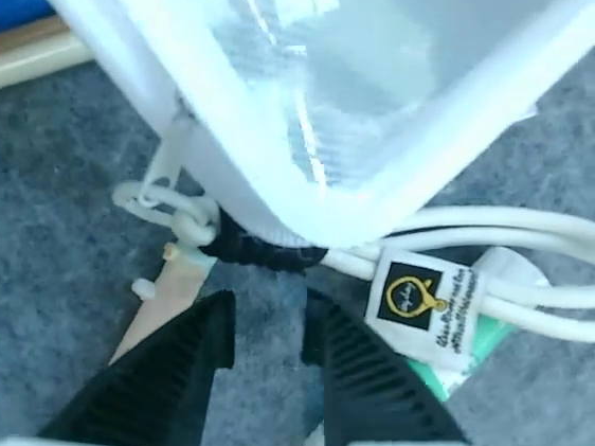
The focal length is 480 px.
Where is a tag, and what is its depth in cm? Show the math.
Pixel: (427, 299)
Edge pixels: (370, 298), (476, 320)
Apparent size = √((476 − 370)² + (320 − 298)²) = 108 px
Real size ≈ 2.7 cm
Depth = focal length × real size / apparent size = 480 × 2.7 / 108 = 12.0 cm
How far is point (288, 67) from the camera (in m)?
0.139
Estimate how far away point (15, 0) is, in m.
0.127
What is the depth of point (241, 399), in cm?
13.9
